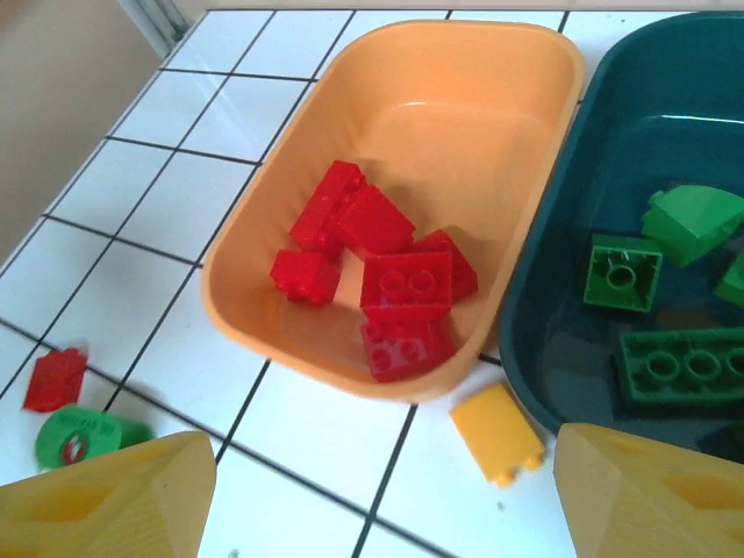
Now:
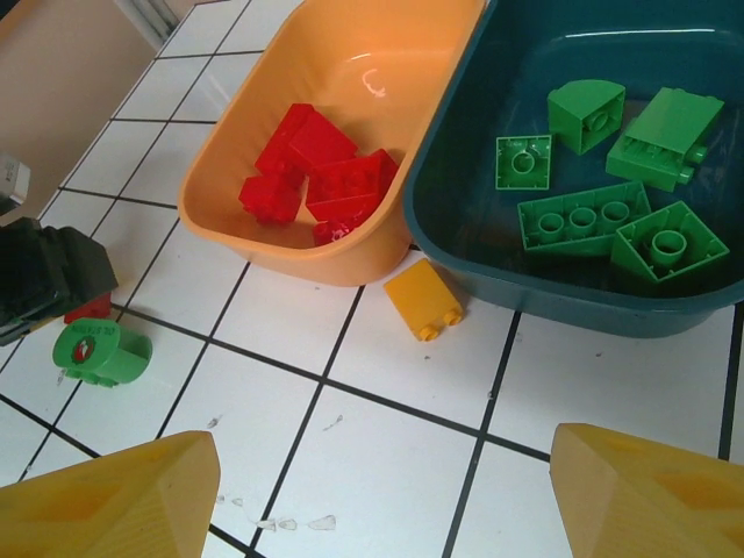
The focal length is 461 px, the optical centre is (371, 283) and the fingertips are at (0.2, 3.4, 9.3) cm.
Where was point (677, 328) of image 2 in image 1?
out of view
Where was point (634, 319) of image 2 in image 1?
out of view
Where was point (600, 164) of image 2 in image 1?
[705, 283]
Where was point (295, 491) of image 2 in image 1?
out of view
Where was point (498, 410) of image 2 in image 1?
out of view
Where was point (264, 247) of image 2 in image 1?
[309, 367]
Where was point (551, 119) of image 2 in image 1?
[650, 222]
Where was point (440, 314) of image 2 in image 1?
[520, 460]
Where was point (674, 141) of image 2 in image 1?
out of view
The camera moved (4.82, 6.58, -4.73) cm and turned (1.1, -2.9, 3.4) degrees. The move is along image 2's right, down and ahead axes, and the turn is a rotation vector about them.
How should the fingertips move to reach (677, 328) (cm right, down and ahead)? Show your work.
Match in image 1: out of view, so can't triangulate
Depth ≈ 20.1 cm
Right of the camera ≈ 13.5 cm
Down from the camera ≈ 2.0 cm
From the fingertips = (right, down, depth) − fingertips = (13.5, 2.0, 20.1) − (0.2, 3.4, 9.3) = (13.3, -1.4, 10.8) cm
Between the fingers? no
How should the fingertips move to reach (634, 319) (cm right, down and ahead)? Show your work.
Match in image 1: out of view, so can't triangulate
Depth ≈ 19.1 cm
Right of the camera = (x − centre x) × depth / focal length = (634 − 371) × 19.1 / 461 = 10.9 cm
Down from the camera = (y − centre y) × depth / focal length = (319 − 283) × 19.1 / 461 = 1.5 cm
From the fingertips = (right, down, depth) − fingertips = (10.9, 1.5, 19.1) − (0.2, 3.4, 9.3) = (10.7, -1.9, 9.8) cm
Between the fingers? no
